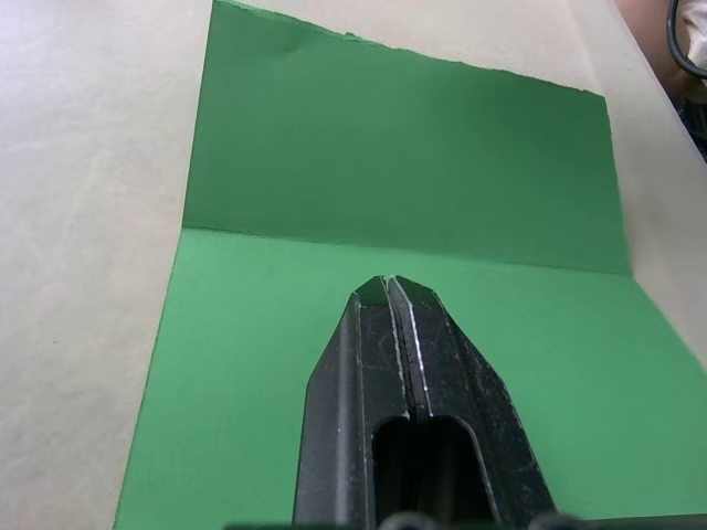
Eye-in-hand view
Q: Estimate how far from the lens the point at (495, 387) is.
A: 63 mm
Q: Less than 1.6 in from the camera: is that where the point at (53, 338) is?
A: no
